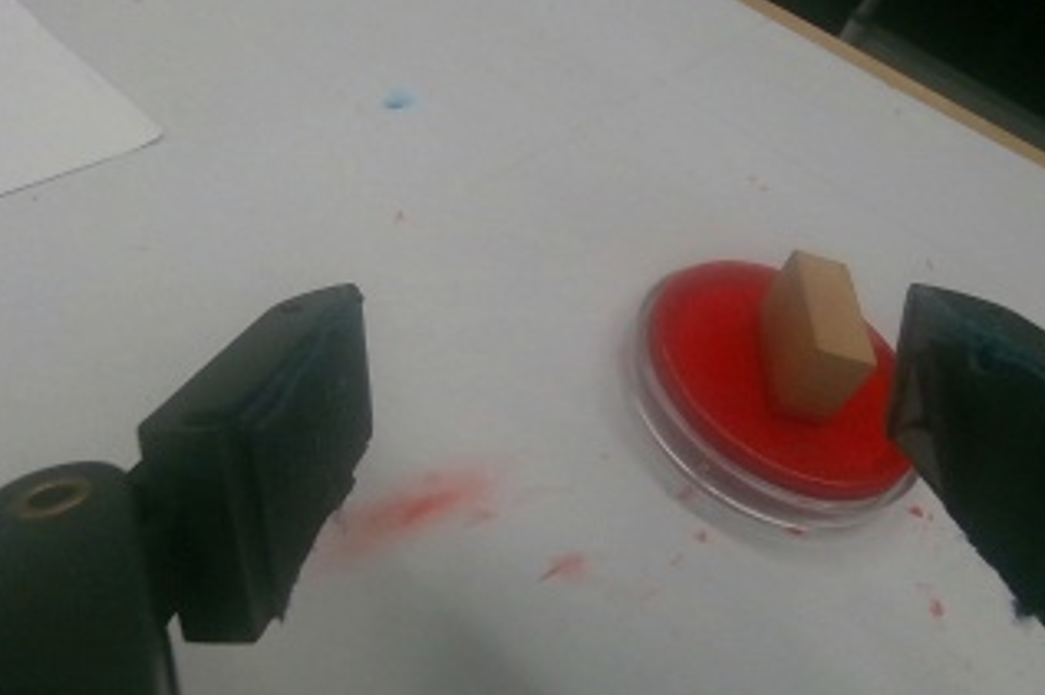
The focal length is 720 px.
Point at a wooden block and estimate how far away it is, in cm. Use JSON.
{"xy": [812, 327], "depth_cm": 16.0}
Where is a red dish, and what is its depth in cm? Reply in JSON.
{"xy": [733, 406], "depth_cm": 16.8}
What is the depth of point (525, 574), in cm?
14.1
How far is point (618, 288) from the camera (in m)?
0.211
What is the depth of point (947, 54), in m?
1.512
